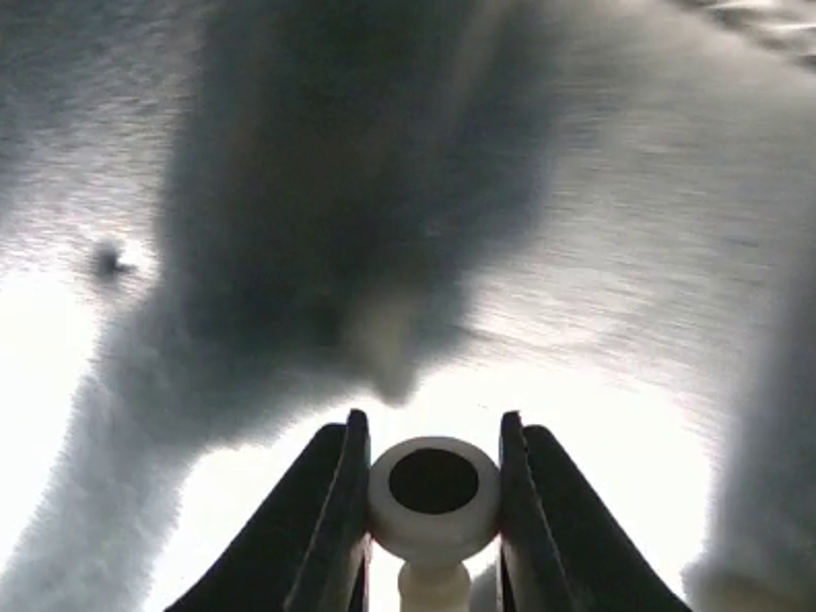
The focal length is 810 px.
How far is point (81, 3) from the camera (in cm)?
11.0
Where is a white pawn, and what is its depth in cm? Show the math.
Position in the image: (435, 485)
Edge pixels: (376, 541), (491, 541)
Size in the image = 491 - 376 = 115 px
True size: about 1.2 cm
Distance = focal length * true size / size in the image = 810 * 1.2 / 115 = 8.5 cm
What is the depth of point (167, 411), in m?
0.119
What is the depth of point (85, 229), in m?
0.114
